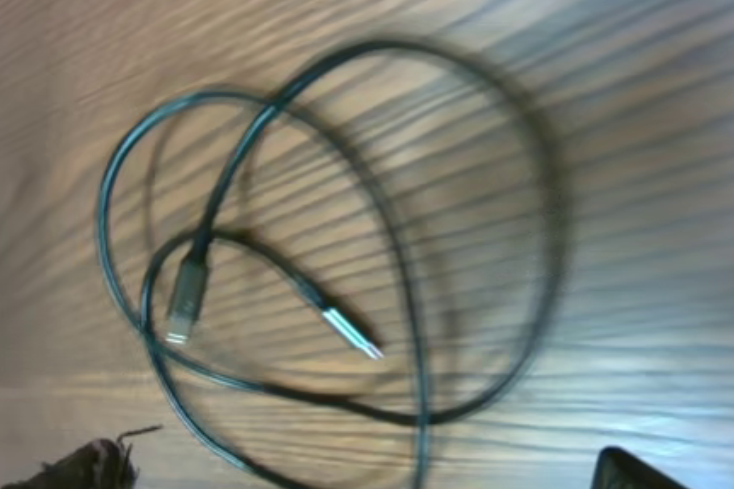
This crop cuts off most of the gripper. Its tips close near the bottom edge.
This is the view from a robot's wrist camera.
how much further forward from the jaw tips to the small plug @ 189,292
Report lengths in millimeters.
145
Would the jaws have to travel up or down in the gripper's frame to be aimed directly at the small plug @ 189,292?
down
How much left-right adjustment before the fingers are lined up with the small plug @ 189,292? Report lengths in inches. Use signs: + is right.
-3.1
